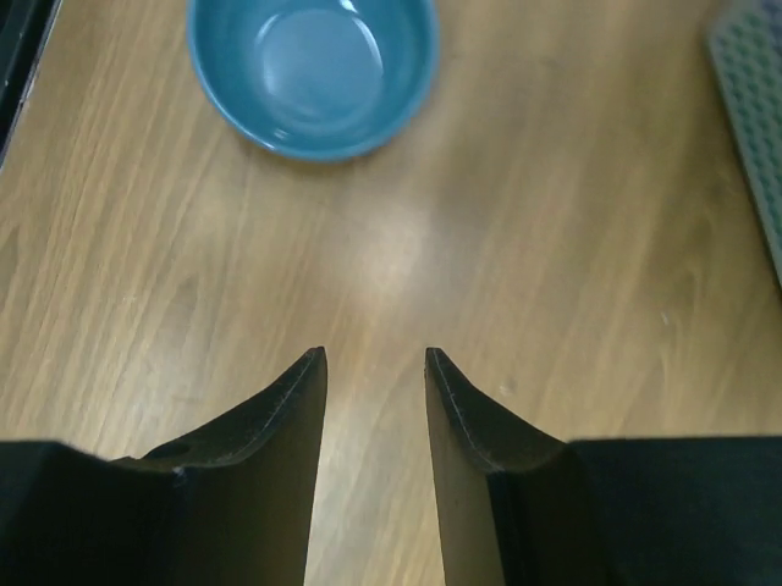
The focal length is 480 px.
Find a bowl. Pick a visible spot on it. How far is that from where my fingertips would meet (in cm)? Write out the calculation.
Where the fingertips would meet: pixel (374, 359), depth ~ 14.9 cm
Bowl: pixel (319, 79), depth ~ 26.1 cm
Forward = object depth - fingertip depth = 26.1 - 14.9 = 11.2 cm
Right of the fingertips ~ -3.5 cm
Down from the fingertips ~ -13.8 cm
Straight-line distance = sqrt(forward**2 + right**2 + down**2) = sqrt(11.2**2 + (-3.5)**2 + (-13.8)**2) = 18.1 cm
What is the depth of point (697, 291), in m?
0.301
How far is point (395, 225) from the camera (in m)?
0.276
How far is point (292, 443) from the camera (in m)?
0.099
